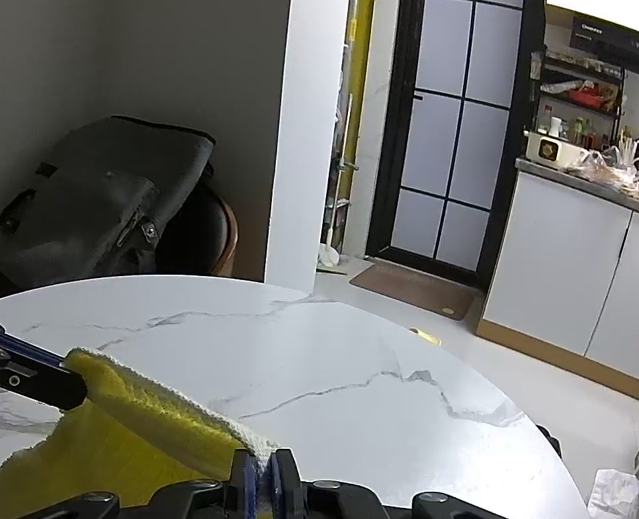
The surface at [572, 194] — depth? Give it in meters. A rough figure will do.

1.7 meters

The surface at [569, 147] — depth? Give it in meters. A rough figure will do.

1.7 meters

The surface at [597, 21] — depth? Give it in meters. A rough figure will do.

1.6 meters

